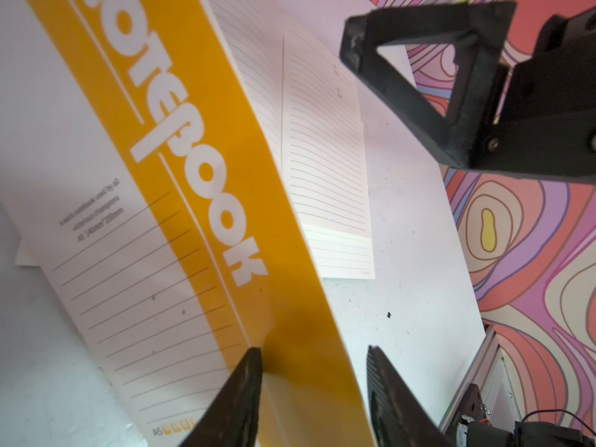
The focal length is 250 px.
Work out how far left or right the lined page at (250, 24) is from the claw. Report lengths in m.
left 0.067
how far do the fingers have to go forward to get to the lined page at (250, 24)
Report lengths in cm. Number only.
26.3
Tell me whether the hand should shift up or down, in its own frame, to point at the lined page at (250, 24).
up
